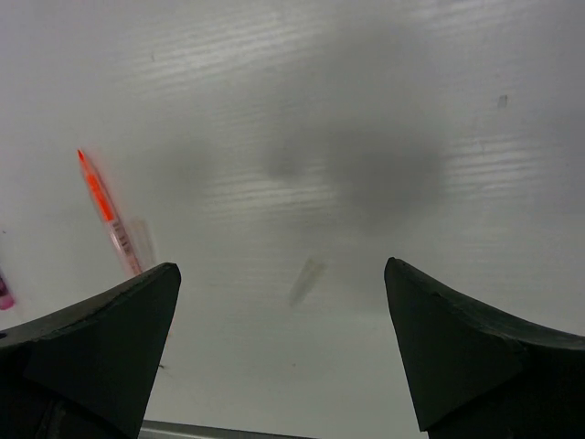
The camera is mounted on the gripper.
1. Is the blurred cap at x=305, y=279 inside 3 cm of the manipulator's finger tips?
No.
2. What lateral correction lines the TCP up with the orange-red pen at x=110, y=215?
11.0 cm to the left.
